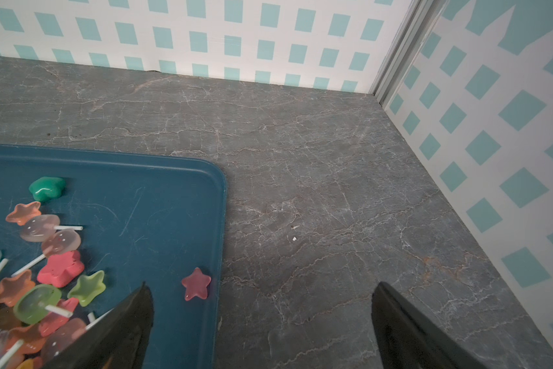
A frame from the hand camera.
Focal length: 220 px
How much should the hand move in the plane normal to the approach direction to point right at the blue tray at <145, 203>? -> left: 111 mm, down: 26 mm
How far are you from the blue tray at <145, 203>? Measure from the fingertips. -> 161 mm
